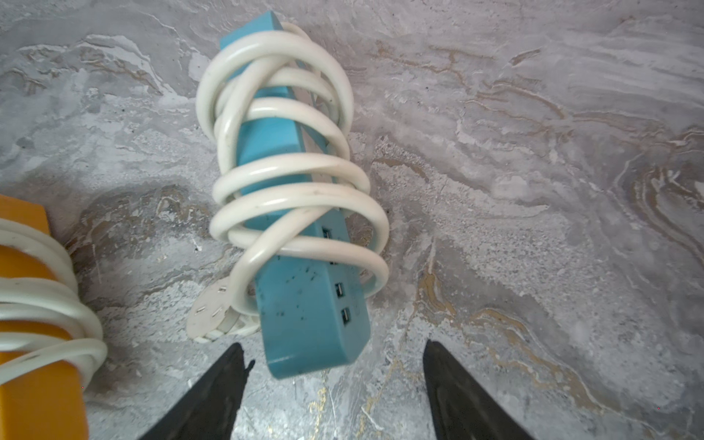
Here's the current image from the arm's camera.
Question: Identify whether the blue power strip is left or right of the gripper in the image.
Answer: left

Question: what's the forward distance to the blue power strip from the fingertips along the gripper's axis
Answer: around 6 mm

Question: How far do you have to raise or lower the gripper, in its own frame, to point straight at the blue power strip?
Answer: up by 20 mm

